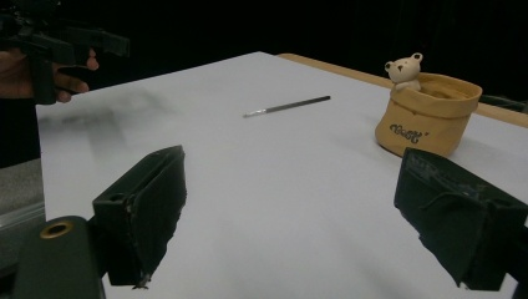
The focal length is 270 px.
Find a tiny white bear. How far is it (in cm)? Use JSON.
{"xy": [404, 69], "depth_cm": 25.9}
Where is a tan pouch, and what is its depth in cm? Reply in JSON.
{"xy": [424, 121], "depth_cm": 26.1}
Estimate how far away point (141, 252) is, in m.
0.067
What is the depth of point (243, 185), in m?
0.277
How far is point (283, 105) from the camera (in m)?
0.431
